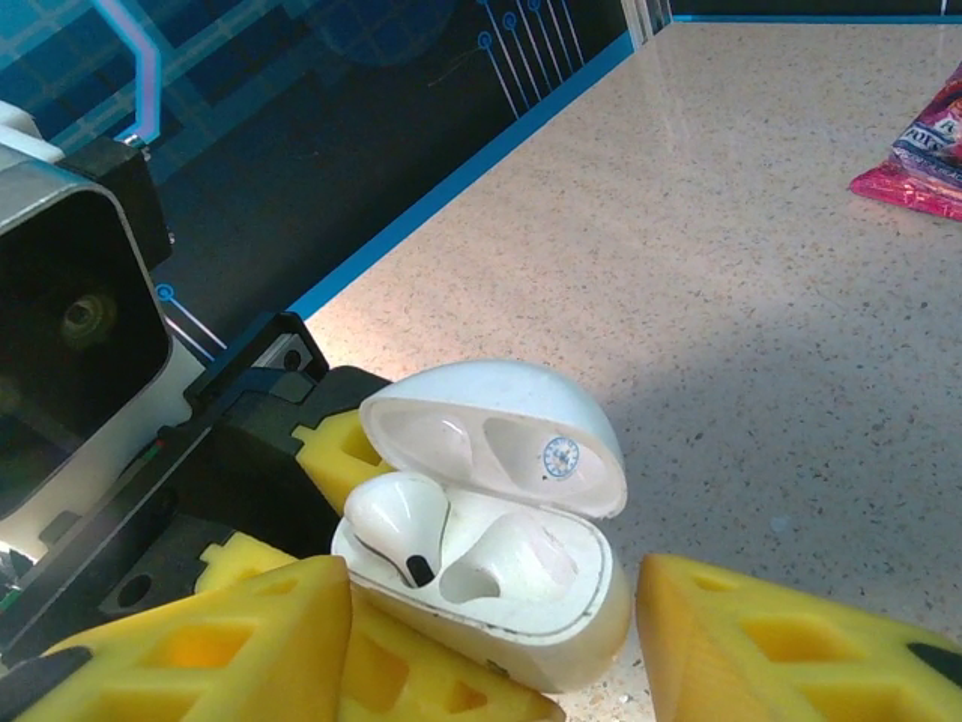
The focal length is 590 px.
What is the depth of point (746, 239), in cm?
41.0
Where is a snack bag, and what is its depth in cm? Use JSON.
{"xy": [920, 176], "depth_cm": 34.8}
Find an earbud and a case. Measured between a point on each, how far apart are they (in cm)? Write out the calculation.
Earbud: pixel (399, 510), depth ~ 9.2 cm
Case: pixel (529, 594), depth ~ 8.1 cm
Difference in the image plane ~ 2.2 cm
Depth difference = 9.2 - 8.1 = 1.1 cm
Straight-line distance = sqrt(difference in the image plane**2 + depth difference**2) = sqrt(2.2**2 + 1.1**2) = 2.5 cm
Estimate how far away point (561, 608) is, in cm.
7.6
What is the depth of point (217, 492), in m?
0.124
